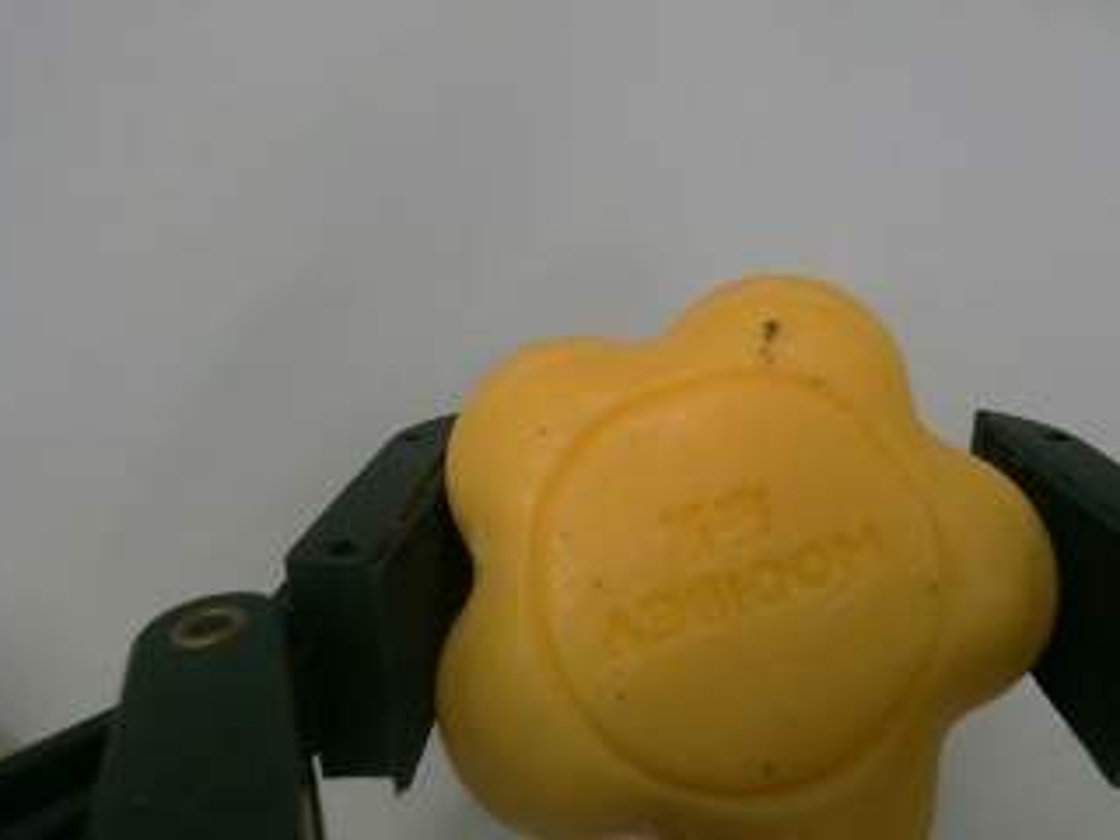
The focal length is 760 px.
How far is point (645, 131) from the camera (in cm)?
16.4
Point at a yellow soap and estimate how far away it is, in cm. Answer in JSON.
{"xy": [764, 568], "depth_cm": 6.6}
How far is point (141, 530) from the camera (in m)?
0.142
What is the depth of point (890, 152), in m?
0.163
